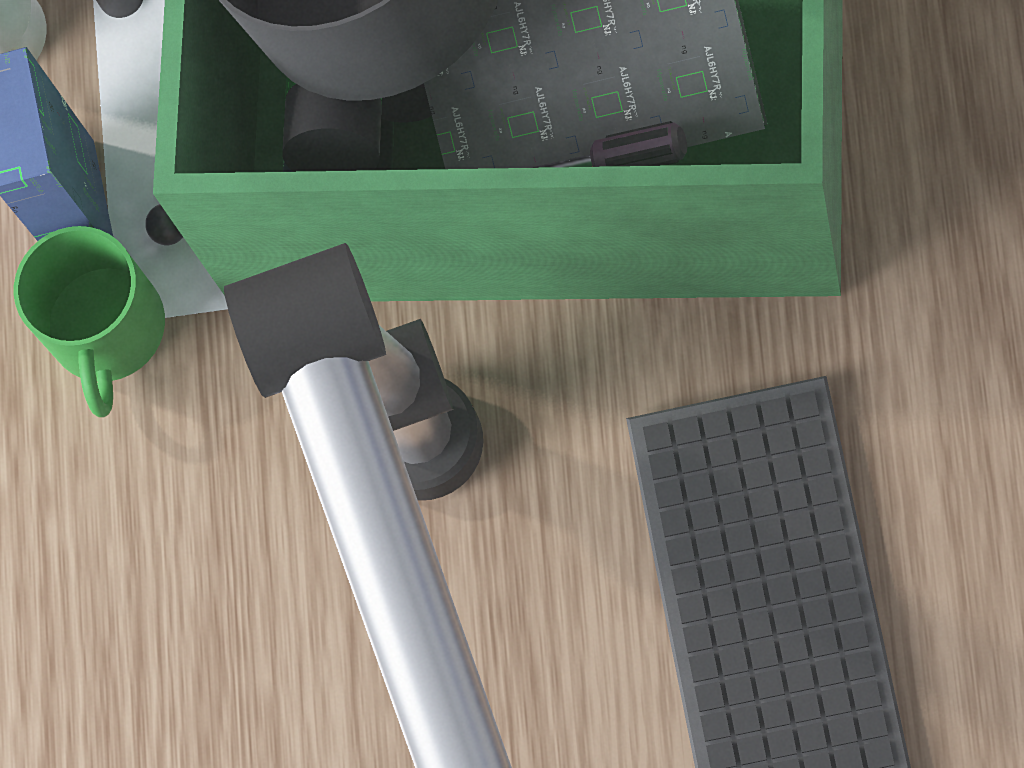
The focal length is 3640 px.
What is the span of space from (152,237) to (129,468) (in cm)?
15.3

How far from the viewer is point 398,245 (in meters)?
2.261

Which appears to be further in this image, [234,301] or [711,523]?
[711,523]

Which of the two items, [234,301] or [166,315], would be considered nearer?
[234,301]

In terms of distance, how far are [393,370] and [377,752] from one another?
0.358 meters

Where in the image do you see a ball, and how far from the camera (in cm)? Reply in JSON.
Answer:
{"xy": [161, 227], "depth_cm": 238.1}

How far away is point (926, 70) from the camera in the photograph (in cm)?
236.8

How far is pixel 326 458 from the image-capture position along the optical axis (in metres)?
1.784

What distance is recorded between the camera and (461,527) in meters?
2.325

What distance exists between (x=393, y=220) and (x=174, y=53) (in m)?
0.166

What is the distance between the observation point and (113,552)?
235.2 centimetres

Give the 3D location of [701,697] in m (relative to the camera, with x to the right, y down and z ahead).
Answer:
(0.117, 0.194, 2.256)

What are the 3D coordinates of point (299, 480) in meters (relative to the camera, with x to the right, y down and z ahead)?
(-0.137, 0.062, 2.349)

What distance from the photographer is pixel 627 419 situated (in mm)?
2317

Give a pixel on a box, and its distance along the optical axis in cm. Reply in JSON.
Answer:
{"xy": [45, 153], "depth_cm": 224.7}

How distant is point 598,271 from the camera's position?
7.543ft

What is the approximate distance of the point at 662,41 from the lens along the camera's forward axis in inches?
89.27

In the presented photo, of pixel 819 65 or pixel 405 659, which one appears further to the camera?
pixel 819 65

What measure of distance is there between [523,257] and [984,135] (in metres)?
0.318
